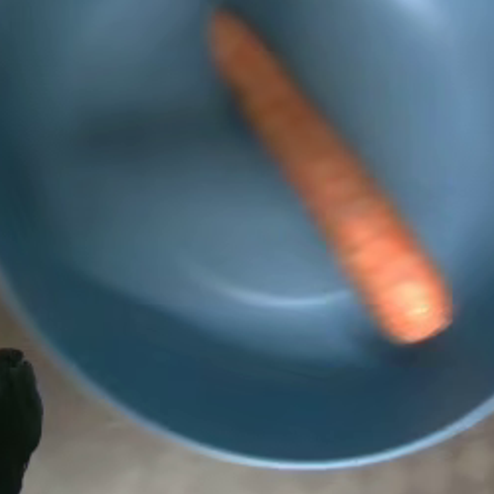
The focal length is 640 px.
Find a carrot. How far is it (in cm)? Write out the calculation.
Location: (386, 261)
Opposite edges: (223, 13), (432, 334)
Apparent size = √((432 - 223)² + (334 - 13)²) = 383 px
Actual size ≈ 13.2 cm
Distance = focal length · actual size / apparent size = 640 · 13.2 / 383 = 22.1 cm
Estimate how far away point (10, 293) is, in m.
0.156
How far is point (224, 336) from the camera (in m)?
0.210
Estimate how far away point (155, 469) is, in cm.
20.1
